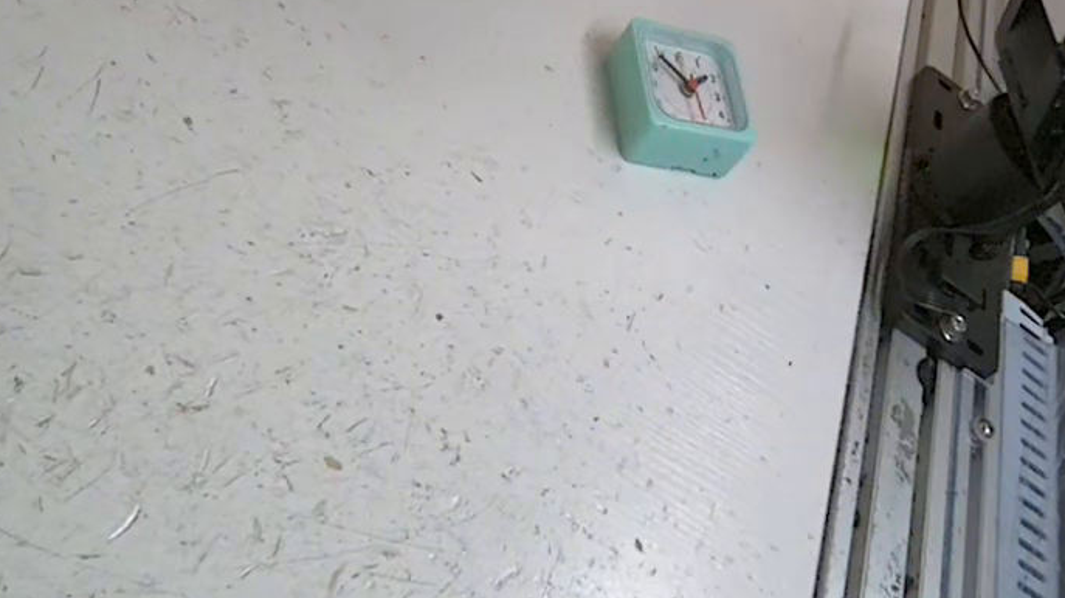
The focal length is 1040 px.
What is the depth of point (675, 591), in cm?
38.3
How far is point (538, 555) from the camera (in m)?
0.36
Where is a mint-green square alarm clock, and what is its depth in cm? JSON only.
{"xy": [675, 76], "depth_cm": 48.2}
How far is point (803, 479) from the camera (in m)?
0.44
